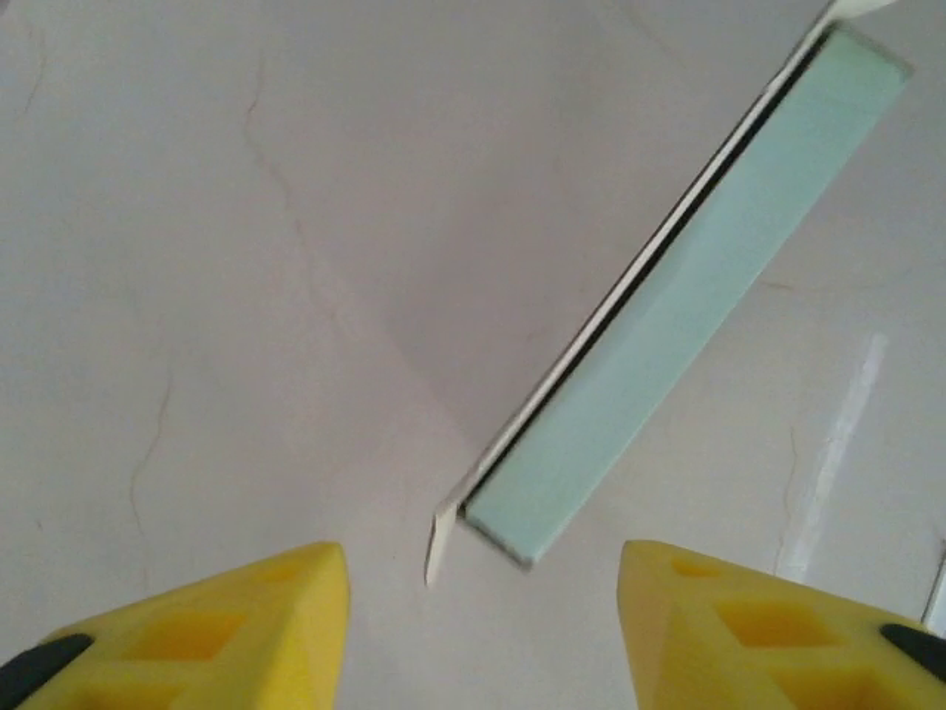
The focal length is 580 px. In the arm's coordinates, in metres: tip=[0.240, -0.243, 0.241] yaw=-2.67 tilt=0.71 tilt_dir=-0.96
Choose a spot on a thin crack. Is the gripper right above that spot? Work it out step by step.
Thin crack: pixel (163, 410)
Going straight down, the gripper lands at: (517, 538)
Offset right in the image ≈ -0.221 m
Offset up in the image ≈ 0.067 m
Image right, in the arm's axes = (cos(yaw), sin(yaw)) = (cos(-2.67), sin(-2.67)) = (-0.891, -0.454)
Image up, in the arm's axes = (-sin(yaw), cos(yaw)) = (0.454, -0.891)
Move = offset right * image right + offset up * image up = -0.221 * (-0.891, -0.454) + 0.067 * (0.454, -0.891) = (0.227, 0.041) m
New position = tip + move = (0.240, -0.243) + (0.227, 0.041) = (0.467, -0.202) m
Distance to move = sqrt(0.227^2 + 0.041^2) = 0.231 m
Lined up (within 0.02 m)? 0.231 >= 0.02, so no
